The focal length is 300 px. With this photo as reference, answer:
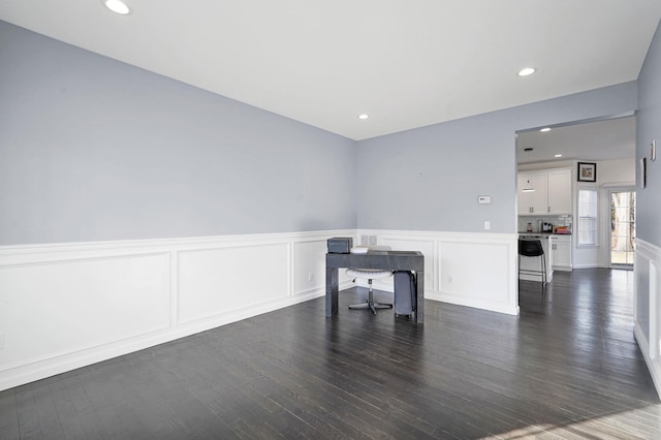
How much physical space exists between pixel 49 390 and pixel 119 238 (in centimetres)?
119

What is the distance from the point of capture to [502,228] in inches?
153

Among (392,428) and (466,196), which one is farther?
(466,196)

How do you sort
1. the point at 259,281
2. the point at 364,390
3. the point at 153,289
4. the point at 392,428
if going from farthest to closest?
the point at 259,281
the point at 153,289
the point at 364,390
the point at 392,428

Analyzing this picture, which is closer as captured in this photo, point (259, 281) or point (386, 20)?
point (386, 20)

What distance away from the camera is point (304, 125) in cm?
443

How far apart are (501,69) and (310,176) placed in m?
2.66

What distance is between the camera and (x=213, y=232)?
11.0 ft

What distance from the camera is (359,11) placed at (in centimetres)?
204

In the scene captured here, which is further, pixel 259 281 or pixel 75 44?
pixel 259 281

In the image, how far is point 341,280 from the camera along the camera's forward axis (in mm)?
5070

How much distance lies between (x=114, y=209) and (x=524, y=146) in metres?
6.56

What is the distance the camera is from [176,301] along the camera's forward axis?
304cm

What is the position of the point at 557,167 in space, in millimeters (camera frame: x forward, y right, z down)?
(7160, 5392, -1241)

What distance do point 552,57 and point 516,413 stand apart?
9.19 feet

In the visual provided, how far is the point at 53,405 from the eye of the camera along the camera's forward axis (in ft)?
6.51

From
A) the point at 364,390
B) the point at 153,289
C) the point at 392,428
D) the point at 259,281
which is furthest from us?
the point at 259,281

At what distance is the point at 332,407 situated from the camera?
1.93m

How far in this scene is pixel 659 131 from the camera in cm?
218

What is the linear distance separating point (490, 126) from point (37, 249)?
4853mm

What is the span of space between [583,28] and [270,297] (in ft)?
13.0

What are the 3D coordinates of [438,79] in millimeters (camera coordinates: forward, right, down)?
(2994, 1073, -1402)

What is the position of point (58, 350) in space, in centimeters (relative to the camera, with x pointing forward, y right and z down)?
(237, -214, 103)
